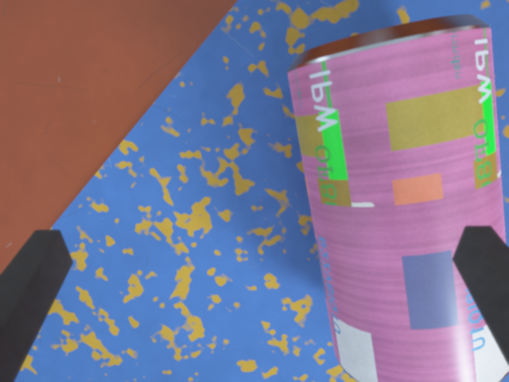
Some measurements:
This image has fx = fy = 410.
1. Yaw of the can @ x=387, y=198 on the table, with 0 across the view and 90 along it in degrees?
Around 79 deg.
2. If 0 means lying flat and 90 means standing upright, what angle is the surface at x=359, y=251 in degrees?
Around 36 deg.
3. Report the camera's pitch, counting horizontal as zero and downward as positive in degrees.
Around 74 deg.
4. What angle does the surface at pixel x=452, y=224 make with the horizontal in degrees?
Around 14 deg.
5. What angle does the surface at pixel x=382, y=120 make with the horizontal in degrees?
Around 15 deg.
